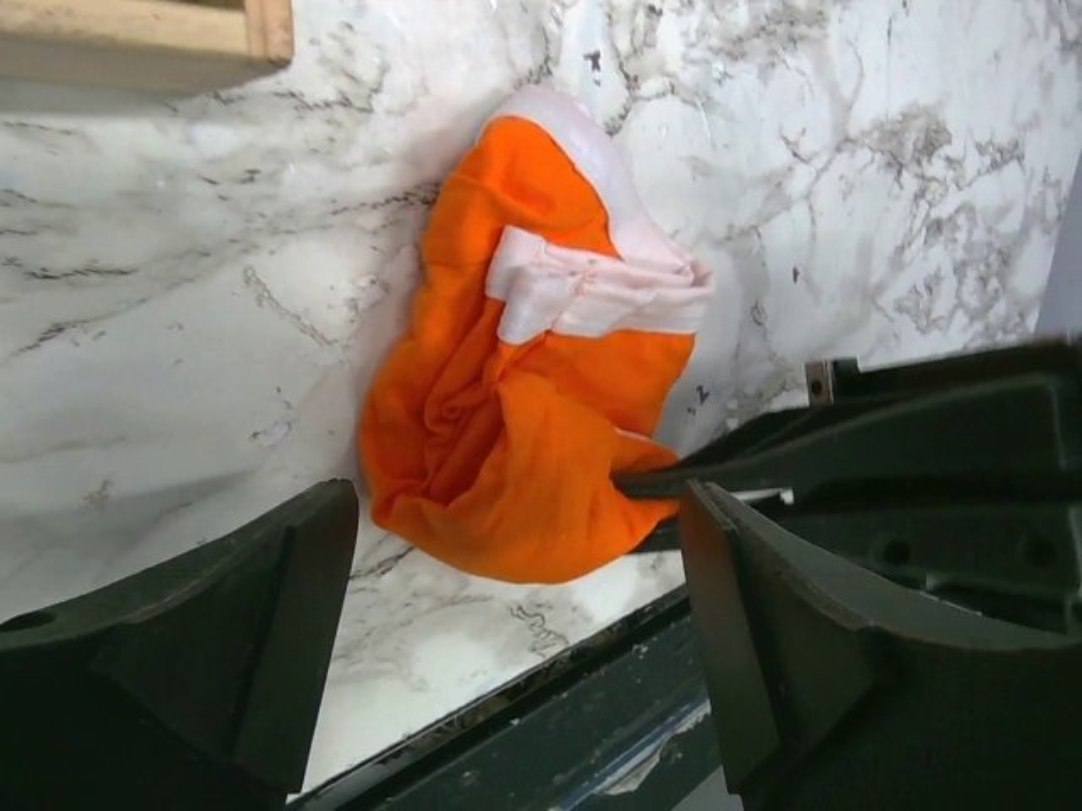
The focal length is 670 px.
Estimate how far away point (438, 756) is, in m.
0.237
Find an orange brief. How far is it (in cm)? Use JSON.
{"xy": [519, 392], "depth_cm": 17.0}
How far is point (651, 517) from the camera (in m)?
0.200
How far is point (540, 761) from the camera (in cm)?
27.3
